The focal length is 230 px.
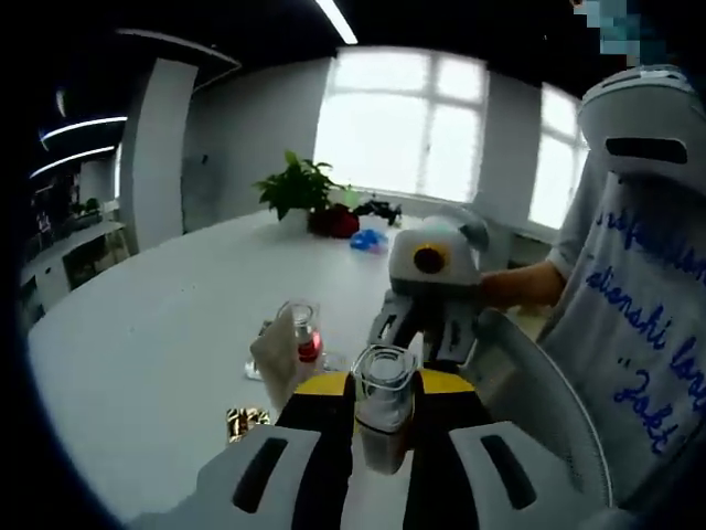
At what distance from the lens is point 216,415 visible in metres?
0.218

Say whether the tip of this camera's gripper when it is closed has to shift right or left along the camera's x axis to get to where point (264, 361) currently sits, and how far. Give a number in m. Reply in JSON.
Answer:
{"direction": "left", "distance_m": 0.075}

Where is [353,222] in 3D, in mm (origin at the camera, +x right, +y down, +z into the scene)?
(-98, -223, 1025)

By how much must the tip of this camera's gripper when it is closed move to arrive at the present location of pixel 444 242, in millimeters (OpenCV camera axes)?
(55, -74, 49)

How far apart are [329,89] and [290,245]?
6.952ft

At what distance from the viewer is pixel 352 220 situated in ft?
3.401

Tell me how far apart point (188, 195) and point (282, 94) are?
1.869 m

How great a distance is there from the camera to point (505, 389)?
0.211 metres

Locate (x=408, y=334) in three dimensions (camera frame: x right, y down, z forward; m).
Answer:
(0.029, 0.054, 0.199)

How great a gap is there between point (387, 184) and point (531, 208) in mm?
1564

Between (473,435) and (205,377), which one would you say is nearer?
(473,435)

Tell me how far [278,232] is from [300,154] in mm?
1598

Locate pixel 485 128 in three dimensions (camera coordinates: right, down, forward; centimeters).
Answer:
(111.0, -144.8, 184.3)

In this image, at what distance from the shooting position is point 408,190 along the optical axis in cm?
224.6

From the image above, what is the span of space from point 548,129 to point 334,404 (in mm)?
2951

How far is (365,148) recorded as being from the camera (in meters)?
2.133

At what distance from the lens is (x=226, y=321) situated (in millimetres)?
405

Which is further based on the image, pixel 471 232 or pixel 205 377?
pixel 205 377

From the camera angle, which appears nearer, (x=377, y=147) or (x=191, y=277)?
(x=191, y=277)

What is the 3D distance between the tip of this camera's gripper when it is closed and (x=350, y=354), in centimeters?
28.0

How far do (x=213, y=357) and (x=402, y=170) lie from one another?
2.267 m

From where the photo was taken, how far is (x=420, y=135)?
79.68 inches

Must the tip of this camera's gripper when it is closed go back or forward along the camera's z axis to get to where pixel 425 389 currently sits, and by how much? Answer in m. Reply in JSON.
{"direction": "back", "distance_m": 0.039}

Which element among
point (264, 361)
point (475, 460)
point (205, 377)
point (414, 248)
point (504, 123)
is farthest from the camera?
point (504, 123)

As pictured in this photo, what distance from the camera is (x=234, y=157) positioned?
2194mm

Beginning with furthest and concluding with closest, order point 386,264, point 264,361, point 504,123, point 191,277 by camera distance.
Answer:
point 504,123, point 386,264, point 191,277, point 264,361

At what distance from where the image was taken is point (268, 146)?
2153 millimetres
